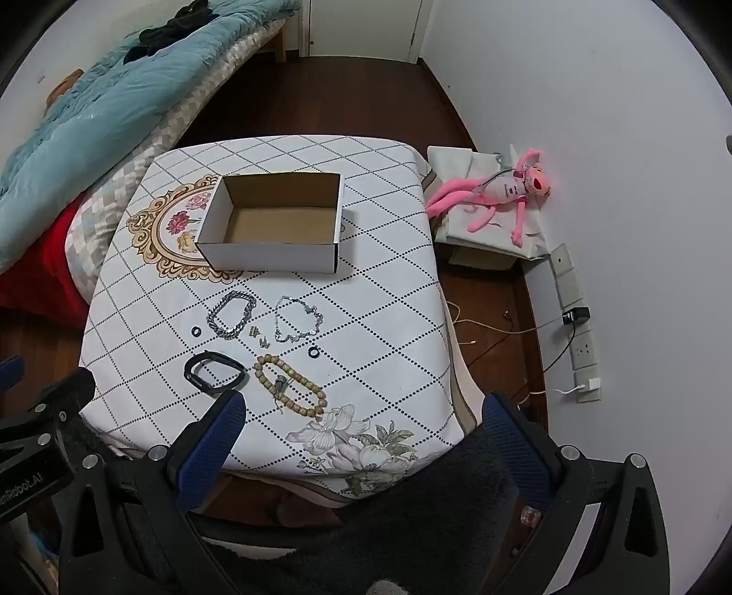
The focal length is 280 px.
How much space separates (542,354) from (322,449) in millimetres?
760

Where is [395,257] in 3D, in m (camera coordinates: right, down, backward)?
(0.044, -0.076, -0.393)

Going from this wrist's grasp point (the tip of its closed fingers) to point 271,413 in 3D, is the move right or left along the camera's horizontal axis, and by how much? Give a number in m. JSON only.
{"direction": "left", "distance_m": 0.109}

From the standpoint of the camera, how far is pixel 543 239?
70.9 cm

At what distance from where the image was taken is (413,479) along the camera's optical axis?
296 mm

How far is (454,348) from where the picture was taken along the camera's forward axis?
42.3 cm

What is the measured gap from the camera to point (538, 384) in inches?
29.46

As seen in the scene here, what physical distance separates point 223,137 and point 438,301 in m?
1.33

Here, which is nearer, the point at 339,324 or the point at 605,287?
the point at 339,324

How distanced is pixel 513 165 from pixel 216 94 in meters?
1.75

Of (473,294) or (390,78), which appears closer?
(473,294)

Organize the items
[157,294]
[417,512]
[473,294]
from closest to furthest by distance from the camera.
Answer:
[417,512], [157,294], [473,294]

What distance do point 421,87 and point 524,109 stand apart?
1.12 meters

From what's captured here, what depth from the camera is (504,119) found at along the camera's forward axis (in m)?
0.80

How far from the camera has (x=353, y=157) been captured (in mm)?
462

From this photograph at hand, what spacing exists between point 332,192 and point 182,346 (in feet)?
0.98

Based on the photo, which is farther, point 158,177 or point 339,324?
point 158,177

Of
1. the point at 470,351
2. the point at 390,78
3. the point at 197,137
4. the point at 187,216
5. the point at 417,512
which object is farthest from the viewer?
the point at 390,78

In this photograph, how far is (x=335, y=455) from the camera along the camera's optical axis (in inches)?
11.58

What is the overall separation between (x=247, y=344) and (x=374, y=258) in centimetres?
20.7

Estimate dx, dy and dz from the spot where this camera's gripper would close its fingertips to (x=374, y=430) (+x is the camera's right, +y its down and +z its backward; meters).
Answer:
(0.012, 0.103, -0.181)

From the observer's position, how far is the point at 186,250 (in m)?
0.36

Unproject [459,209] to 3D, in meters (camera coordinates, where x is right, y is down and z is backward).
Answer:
(0.284, -0.300, -0.767)

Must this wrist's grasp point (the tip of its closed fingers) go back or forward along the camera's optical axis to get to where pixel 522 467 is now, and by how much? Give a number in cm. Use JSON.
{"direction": "back", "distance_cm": 5.8}

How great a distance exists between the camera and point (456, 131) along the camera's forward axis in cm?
123.3

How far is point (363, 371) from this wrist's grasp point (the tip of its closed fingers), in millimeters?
208

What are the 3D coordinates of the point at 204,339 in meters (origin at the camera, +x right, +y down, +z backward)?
(-0.207, 0.037, -0.325)
